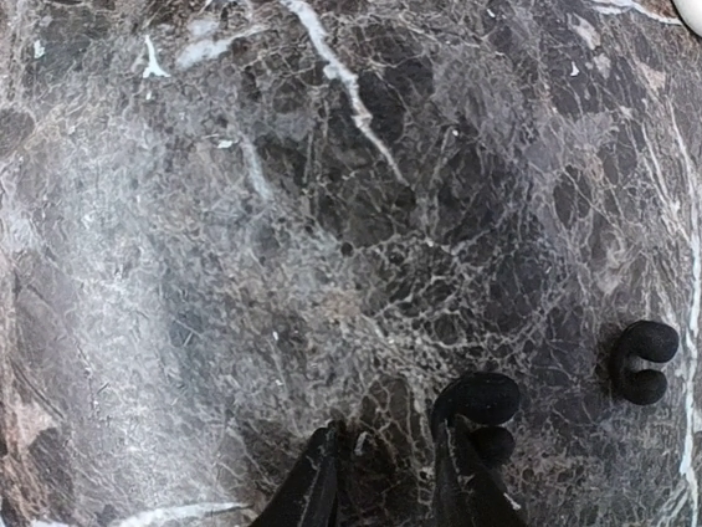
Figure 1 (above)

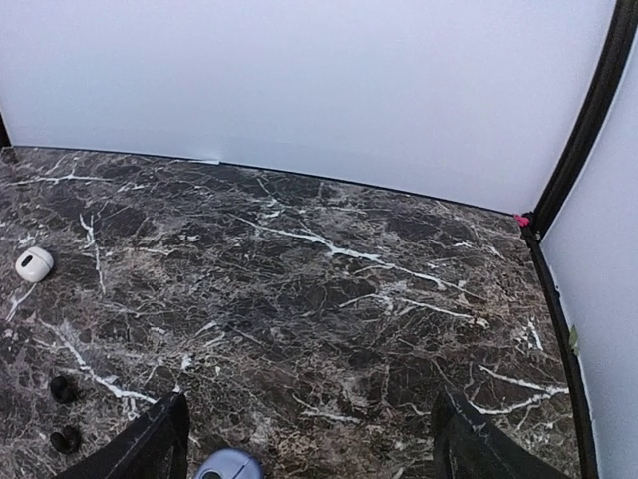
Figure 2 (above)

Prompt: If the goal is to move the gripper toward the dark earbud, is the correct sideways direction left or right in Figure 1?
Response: right

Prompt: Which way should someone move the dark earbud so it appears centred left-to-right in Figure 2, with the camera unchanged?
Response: right

